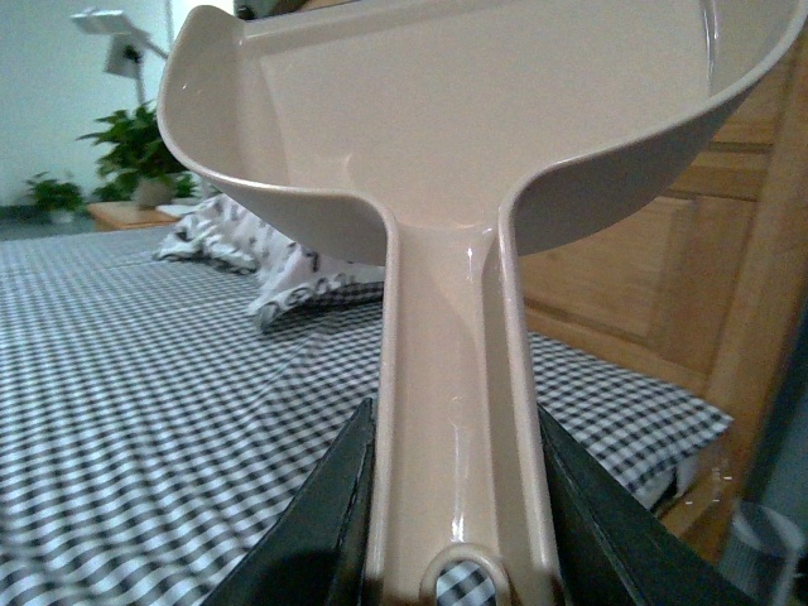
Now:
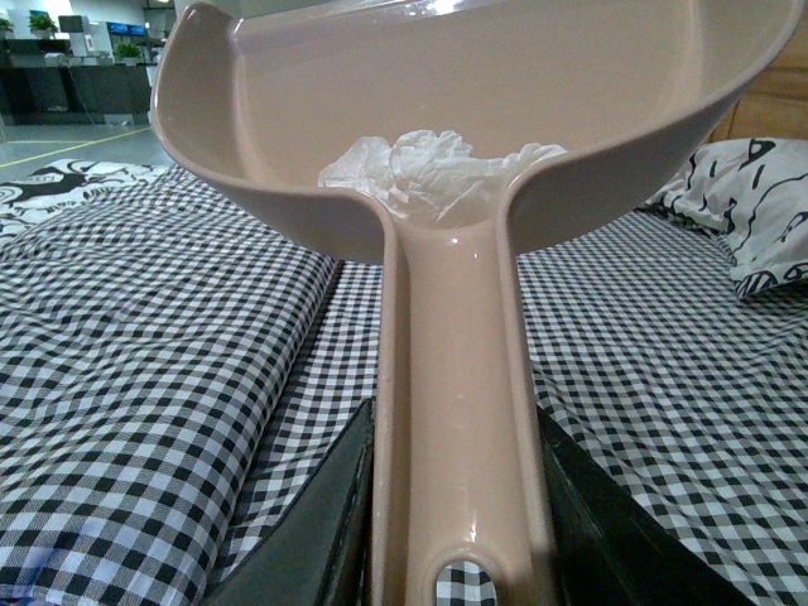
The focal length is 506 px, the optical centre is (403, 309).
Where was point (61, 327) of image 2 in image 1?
out of view
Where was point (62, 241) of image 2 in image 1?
out of view
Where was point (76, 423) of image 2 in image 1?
out of view
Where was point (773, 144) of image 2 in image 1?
hidden
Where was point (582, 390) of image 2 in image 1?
hidden
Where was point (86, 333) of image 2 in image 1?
out of view
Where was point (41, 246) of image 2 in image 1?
out of view
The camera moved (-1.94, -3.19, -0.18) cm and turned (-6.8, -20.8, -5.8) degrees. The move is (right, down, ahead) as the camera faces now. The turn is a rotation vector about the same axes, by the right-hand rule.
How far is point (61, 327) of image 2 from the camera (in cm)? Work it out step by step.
In image 1: out of view, so can't triangulate
Depth ≈ 51.7 cm
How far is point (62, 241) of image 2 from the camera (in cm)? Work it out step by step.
In image 1: out of view, so can't triangulate
Depth ≈ 71.7 cm
